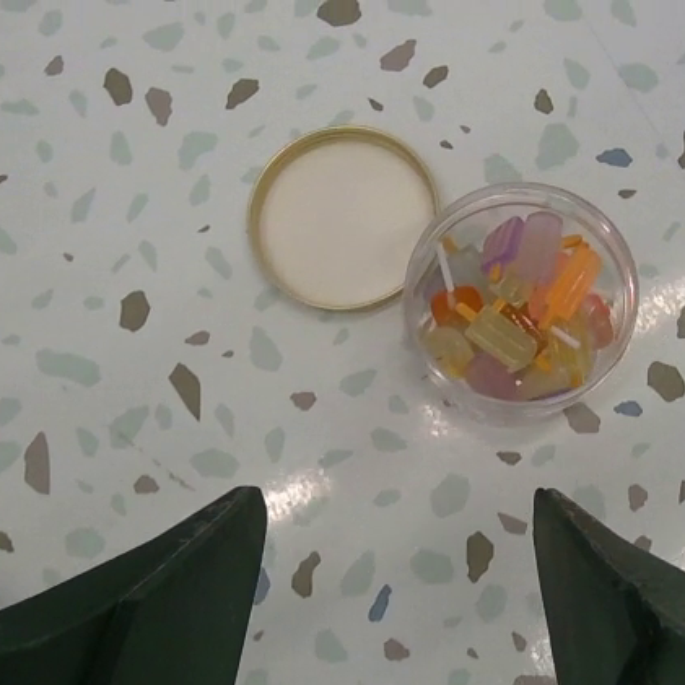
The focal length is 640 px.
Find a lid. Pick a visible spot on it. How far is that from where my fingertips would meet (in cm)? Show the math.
Where the fingertips would meet: pixel (396, 500), depth ≈ 14.8 cm
Lid: pixel (344, 204), depth ≈ 28.9 cm
Forward = object depth − fingertip depth = 28.9 − 14.8 = 14.1 cm
Right of the fingertips ≈ -3.2 cm
Down from the fingertips ≈ -11.2 cm
Distance = √(forward² + right² + down²) = √(14.1² + (-3.2)² + (-11.2)²) = 18.3 cm
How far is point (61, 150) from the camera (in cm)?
29.9
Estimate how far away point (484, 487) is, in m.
0.272
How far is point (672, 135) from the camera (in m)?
0.291
